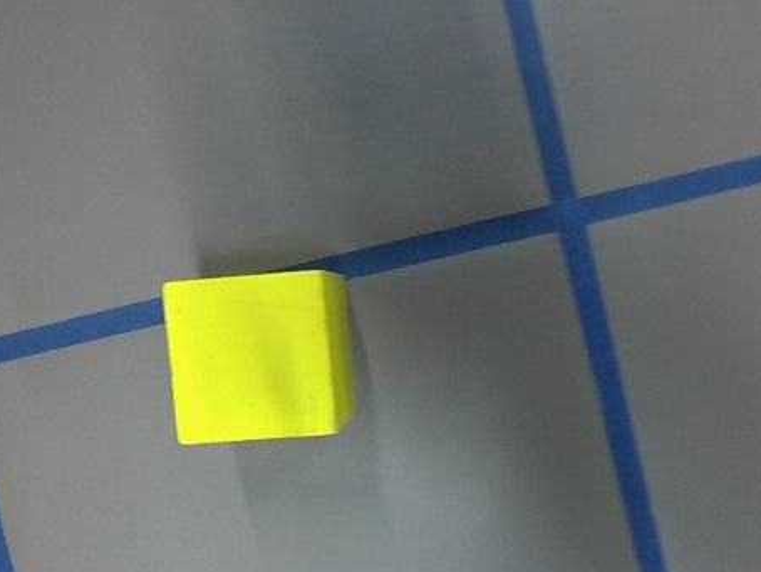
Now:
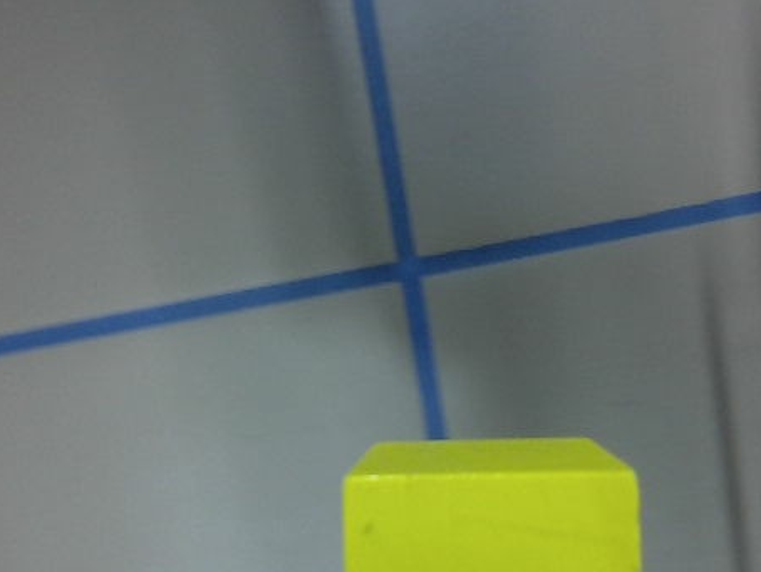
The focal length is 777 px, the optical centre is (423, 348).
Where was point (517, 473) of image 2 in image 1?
moved
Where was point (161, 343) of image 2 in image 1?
hidden
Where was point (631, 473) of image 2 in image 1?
moved
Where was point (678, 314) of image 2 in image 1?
out of view
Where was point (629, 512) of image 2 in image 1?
moved
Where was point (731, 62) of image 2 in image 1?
out of view
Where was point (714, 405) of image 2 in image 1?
out of view
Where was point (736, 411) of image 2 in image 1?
out of view
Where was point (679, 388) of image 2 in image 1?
out of view
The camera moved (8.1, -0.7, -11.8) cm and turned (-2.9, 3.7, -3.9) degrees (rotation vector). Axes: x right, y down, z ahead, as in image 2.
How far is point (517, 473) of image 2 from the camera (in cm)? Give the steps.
Match in image 1: it moved, so can't triangulate
Estimated depth ≈ 12.4 cm
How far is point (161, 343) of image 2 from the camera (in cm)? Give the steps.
Match in image 1: hidden, so can't triangulate
Estimated depth ≈ 39.7 cm
